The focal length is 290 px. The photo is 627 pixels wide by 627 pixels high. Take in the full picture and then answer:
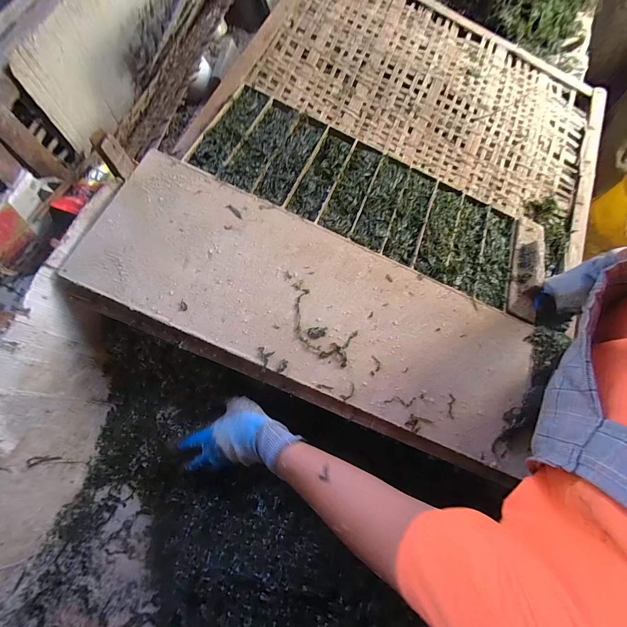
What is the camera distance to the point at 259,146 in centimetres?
50.9

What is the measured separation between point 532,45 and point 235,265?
1.077m

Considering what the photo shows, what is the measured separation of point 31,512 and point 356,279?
0.620m

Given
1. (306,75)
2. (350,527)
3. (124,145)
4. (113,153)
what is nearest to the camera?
(350,527)

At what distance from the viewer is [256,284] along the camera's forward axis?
0.437m

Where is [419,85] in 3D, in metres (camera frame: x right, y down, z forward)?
(0.231, -0.500, 0.639)

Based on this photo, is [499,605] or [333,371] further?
[333,371]

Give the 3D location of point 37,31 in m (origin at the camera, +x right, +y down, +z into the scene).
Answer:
(-0.375, -0.383, 0.397)

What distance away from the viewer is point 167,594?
1.551 ft

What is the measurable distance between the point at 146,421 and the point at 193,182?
0.408 meters

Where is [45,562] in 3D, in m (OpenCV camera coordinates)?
(-0.427, 0.395, 0.464)

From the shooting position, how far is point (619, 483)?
160 millimetres

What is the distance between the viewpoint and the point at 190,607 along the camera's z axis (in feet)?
1.298

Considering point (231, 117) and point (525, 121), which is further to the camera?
point (525, 121)

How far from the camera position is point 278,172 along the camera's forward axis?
19.76 inches

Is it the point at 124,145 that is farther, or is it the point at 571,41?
the point at 571,41

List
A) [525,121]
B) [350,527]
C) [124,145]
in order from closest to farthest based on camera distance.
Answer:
1. [350,527]
2. [124,145]
3. [525,121]

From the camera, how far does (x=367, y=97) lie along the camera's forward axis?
62.9cm

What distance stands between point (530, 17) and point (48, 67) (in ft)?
3.701

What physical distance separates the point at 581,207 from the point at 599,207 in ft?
2.336

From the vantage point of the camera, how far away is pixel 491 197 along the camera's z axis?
62.3 centimetres

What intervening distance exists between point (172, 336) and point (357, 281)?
0.946ft

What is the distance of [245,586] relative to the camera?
35.9cm
